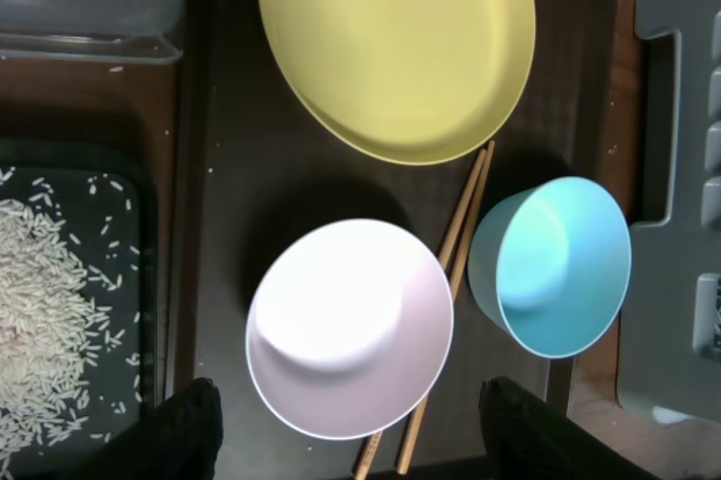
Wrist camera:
Q1. Suppose a robot must pull the black tray @ (63, 162), not push it, so it lines up with the image centre. Which side of the black tray @ (63, 162) should the gripper hold, left or right?
A1. right

Q2. Gust hitting the black tray @ (63, 162) on its outward-facing side: would it move left or right in the photo?
A2. right

